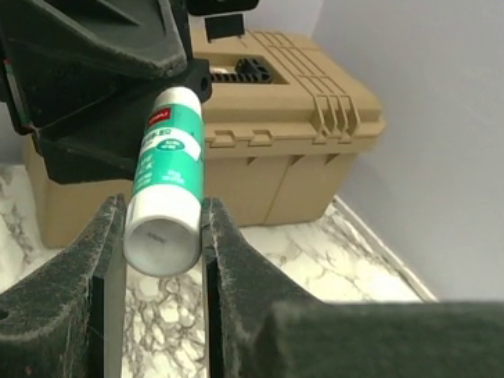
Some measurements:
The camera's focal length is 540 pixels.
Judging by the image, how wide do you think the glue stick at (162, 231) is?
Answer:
17 mm.
